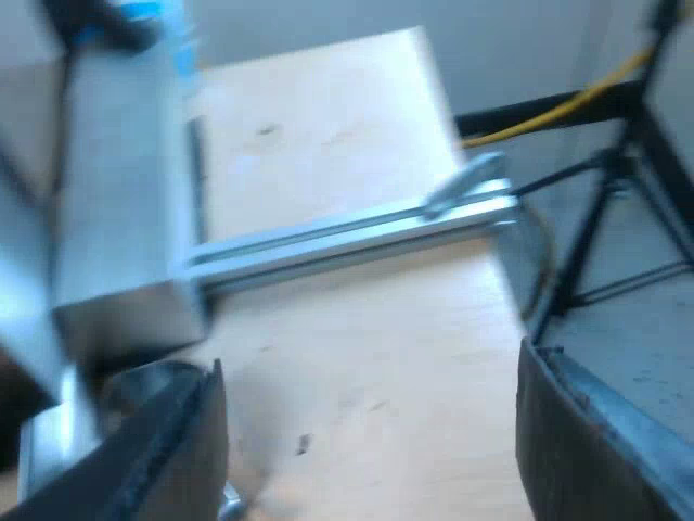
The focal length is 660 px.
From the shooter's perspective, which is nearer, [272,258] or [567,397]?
[567,397]

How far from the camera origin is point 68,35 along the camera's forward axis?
0.59 metres

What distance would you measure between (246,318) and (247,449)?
102 mm

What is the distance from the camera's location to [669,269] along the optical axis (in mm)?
1316

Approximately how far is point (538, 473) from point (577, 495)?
0.61 inches

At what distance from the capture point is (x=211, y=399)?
0.351 ft

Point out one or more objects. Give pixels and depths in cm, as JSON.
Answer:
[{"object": "counter", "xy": [358, 326], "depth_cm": 48.5}]

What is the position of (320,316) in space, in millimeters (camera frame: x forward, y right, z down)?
(493, -27, 33)

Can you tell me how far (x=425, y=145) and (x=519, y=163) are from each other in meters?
1.01

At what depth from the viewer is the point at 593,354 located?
4.079ft

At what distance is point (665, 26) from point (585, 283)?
667 mm

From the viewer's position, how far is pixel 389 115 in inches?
23.81

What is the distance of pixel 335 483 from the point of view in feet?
1.39

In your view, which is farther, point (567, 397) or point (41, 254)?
point (41, 254)

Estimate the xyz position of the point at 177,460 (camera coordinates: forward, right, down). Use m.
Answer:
(0.088, -0.024, 0.025)

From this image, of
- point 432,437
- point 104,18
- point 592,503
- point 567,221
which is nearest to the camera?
point 592,503

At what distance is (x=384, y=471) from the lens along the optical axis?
1.388ft

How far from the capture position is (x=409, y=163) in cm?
56.8
